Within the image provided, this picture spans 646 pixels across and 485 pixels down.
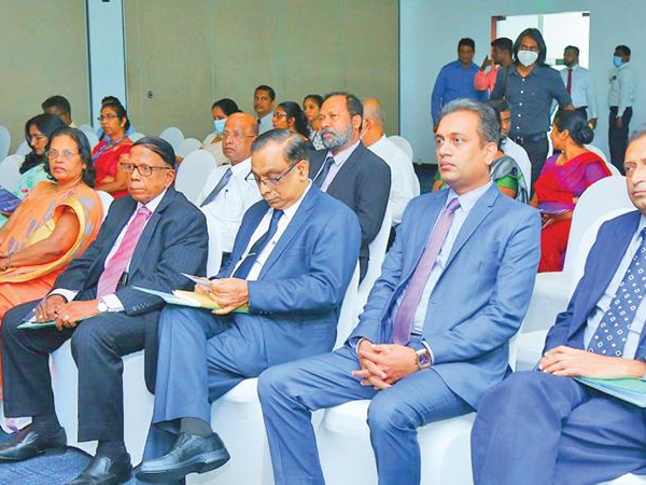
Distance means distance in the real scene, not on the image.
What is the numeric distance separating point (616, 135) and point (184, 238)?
8.85 m

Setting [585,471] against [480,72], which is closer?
[585,471]

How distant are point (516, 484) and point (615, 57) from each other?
10.1 meters

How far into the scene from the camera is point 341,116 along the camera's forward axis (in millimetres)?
4507

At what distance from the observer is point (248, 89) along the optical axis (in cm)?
1185

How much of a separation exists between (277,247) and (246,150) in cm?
174

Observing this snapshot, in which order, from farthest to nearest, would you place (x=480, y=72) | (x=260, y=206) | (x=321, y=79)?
1. (x=321, y=79)
2. (x=480, y=72)
3. (x=260, y=206)

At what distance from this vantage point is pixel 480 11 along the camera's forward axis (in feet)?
43.7

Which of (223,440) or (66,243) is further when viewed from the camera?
(66,243)

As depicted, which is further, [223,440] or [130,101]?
[130,101]

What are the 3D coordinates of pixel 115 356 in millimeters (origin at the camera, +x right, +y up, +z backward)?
(-709, -389, -3379)

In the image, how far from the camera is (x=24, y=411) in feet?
12.1

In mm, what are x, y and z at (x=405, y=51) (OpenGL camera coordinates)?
(1186, 2752, -14154)

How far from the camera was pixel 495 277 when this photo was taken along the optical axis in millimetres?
2805

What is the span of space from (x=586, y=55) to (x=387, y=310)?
10376 mm

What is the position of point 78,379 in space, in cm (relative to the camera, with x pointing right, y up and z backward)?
(-87, -49, -351)

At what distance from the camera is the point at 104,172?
5.83 meters

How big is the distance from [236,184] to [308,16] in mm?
8320

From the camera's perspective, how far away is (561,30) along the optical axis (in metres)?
12.7

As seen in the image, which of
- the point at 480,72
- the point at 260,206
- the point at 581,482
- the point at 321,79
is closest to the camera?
the point at 581,482

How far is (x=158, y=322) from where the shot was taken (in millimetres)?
3344

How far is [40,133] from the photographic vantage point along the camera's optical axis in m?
5.65

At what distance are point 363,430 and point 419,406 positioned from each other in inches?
9.1
